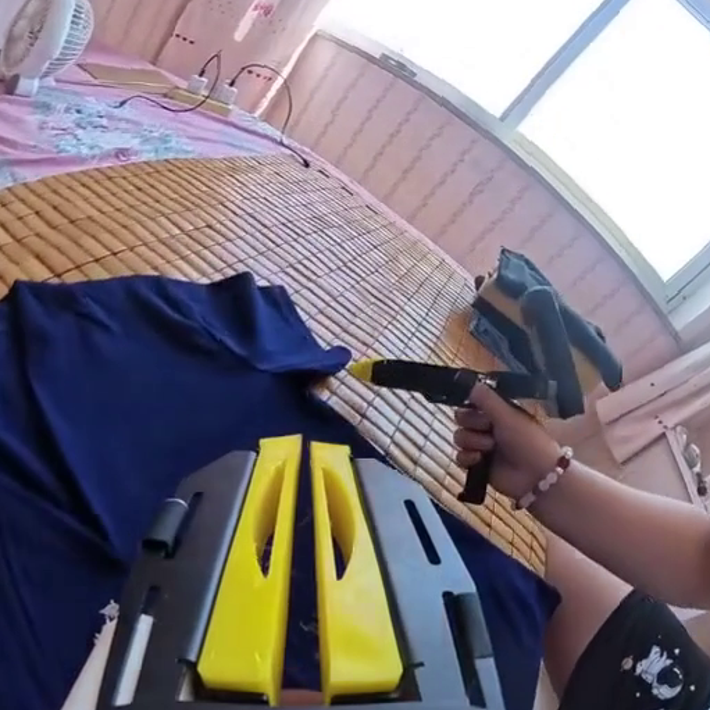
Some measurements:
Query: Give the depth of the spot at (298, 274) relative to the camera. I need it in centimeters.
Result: 53.8 centimeters
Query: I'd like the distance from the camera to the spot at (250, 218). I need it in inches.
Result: 22.9 inches
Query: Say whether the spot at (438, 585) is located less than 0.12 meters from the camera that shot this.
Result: yes
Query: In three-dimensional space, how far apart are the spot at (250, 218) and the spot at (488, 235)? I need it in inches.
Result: 45.2 inches
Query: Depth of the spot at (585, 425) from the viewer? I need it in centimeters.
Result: 163.1 centimeters
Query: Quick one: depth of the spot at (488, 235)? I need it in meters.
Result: 1.479 meters
